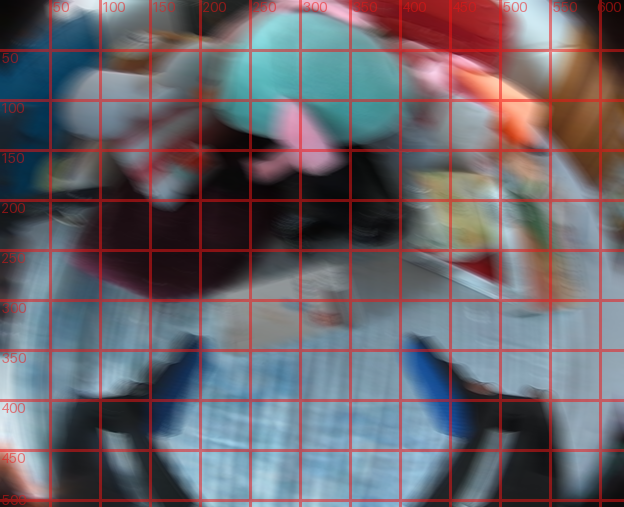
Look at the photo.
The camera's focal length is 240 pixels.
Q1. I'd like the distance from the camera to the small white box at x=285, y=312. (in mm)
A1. 105 mm

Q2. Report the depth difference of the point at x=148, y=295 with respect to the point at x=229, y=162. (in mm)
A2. -20 mm

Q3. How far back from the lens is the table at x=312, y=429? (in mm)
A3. 107 mm

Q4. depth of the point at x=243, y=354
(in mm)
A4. 99 mm

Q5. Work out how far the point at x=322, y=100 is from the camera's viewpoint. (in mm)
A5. 87 mm

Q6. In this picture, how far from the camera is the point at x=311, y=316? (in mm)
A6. 104 mm

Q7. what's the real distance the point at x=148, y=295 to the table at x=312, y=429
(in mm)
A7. 126 mm

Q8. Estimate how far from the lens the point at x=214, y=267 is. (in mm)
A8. 132 mm

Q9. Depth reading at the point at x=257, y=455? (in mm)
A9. 99 mm

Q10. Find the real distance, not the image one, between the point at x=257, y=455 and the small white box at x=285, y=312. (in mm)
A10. 85 mm

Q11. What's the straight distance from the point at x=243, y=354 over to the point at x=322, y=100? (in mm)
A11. 118 mm

